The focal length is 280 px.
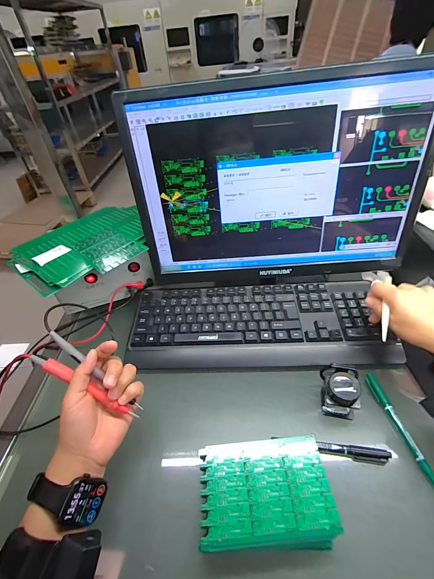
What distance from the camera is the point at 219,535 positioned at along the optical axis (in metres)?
0.269

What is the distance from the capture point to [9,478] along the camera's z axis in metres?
0.355

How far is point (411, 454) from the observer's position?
0.332 meters

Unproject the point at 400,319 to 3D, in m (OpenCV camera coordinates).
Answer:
(0.239, 0.040, 0.358)

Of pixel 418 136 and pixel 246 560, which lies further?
pixel 418 136

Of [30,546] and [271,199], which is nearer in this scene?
[30,546]

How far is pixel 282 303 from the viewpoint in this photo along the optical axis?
0.490m

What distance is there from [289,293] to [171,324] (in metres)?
0.220

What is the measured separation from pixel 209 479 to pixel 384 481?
0.659 ft

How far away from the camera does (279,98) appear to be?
35.9cm

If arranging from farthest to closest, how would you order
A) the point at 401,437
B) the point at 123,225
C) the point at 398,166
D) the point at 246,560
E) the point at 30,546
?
1. the point at 123,225
2. the point at 398,166
3. the point at 401,437
4. the point at 246,560
5. the point at 30,546

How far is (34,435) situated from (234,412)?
292mm

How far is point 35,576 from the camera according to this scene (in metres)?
0.235

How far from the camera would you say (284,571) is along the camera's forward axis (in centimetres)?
27.3

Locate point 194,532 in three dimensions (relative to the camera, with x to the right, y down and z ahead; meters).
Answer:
(-0.024, 0.263, 0.297)

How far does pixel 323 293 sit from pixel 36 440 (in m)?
0.508

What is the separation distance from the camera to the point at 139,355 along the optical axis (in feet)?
1.513

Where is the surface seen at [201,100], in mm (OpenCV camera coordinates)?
(-20, -249, 363)

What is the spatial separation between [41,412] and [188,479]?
0.269 metres

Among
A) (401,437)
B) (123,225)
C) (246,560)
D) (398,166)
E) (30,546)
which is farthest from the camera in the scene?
(123,225)

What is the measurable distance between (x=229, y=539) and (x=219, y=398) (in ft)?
0.516

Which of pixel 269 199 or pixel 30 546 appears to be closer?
pixel 30 546

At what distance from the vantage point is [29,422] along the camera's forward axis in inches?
16.31
